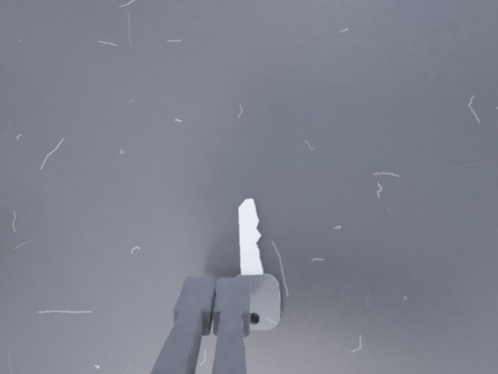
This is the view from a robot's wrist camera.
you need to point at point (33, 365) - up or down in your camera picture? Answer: down
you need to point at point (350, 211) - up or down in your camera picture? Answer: up
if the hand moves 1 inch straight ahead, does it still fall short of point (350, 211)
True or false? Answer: false
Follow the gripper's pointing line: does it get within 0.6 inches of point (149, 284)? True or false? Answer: false
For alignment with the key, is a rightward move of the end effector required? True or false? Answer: true
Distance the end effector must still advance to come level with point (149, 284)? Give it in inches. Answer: approximately 0.5 inches
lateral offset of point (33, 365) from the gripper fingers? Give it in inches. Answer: left: 3.0 inches
